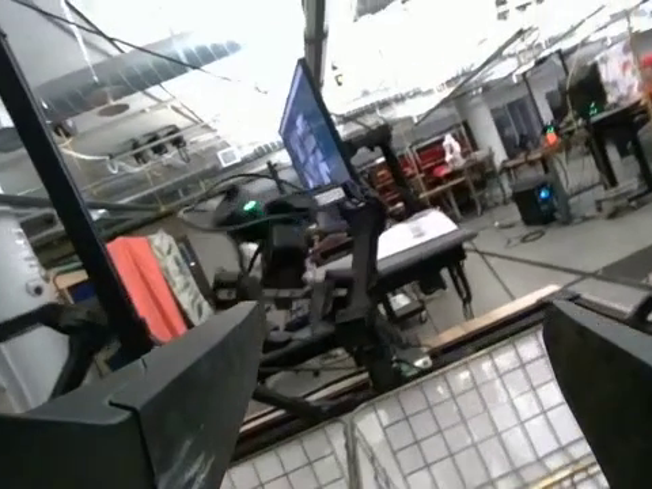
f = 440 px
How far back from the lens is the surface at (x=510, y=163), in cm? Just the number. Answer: 469.4
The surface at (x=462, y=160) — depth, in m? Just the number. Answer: 4.798
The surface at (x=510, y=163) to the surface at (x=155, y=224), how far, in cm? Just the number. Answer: 394.5
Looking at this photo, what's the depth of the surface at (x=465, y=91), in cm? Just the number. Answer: 468.8
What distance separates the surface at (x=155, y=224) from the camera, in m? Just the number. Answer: 4.900
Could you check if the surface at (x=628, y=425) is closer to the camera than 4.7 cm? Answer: No
